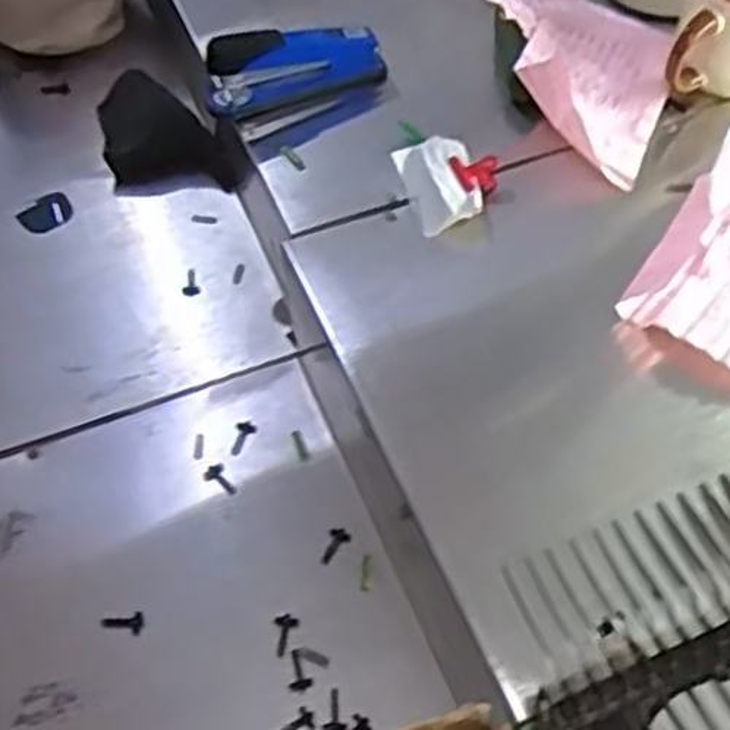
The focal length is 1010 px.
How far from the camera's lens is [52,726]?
0.674m

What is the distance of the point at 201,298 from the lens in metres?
0.913

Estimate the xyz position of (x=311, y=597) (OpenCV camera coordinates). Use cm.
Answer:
(-3.7, 16.3, 72.4)

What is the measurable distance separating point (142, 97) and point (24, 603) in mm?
539

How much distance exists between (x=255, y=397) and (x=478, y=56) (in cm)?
48.3

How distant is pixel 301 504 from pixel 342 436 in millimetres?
69

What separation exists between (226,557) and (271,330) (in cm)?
22.0

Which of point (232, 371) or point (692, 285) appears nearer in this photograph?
point (692, 285)

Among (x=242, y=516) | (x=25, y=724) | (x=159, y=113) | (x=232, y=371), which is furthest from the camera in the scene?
(x=159, y=113)

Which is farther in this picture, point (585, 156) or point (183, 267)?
point (183, 267)

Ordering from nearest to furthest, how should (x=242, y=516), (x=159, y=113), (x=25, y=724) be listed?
1. (x=25, y=724)
2. (x=242, y=516)
3. (x=159, y=113)

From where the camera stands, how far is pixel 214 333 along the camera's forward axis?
88.6 cm

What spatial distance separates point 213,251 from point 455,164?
27.1 centimetres

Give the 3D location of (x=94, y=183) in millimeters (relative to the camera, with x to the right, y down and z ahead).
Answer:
(-261, -176, 985)

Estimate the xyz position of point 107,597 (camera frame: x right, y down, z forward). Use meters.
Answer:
(-0.180, 0.163, 0.728)

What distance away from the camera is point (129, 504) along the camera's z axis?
0.778 m

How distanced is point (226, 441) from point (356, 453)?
10.4cm

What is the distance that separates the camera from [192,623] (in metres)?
0.714

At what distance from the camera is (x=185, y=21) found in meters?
1.109

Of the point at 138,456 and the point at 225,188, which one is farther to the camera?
the point at 225,188

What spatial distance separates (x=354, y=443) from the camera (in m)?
0.804

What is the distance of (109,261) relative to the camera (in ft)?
3.119

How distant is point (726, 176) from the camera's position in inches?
28.23
